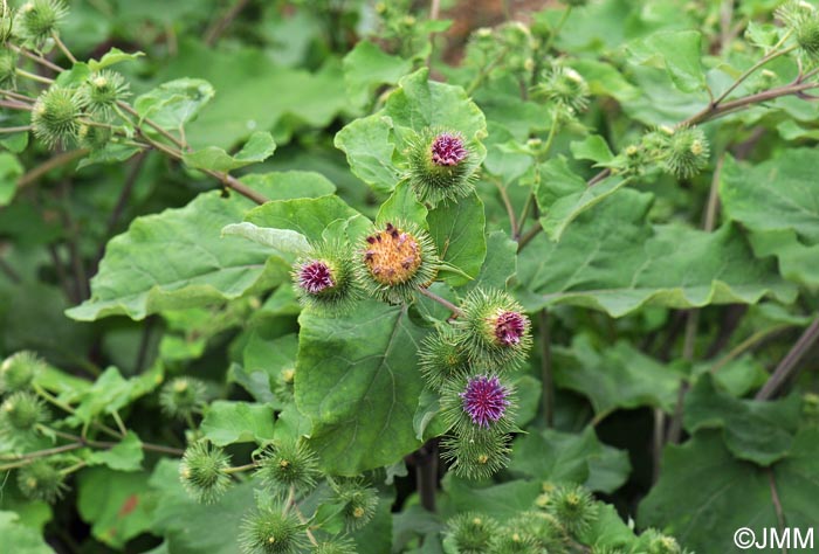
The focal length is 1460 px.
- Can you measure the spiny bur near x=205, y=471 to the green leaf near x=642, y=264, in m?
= 0.30
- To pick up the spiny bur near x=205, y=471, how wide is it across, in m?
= 0.03
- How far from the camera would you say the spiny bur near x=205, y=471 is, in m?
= 0.68
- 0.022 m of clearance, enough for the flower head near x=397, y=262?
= no
